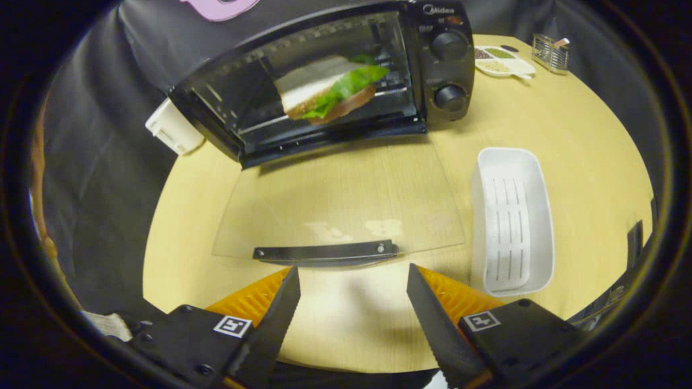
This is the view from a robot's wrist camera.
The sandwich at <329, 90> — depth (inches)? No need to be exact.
Roughly 8 inches.
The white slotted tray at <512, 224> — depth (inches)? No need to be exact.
Roughly 7 inches.
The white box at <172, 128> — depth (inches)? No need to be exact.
Roughly 15 inches.
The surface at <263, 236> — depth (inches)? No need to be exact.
Roughly 10 inches.
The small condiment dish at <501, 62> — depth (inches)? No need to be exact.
Roughly 11 inches.
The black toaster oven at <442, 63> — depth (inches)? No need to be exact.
Roughly 6 inches.
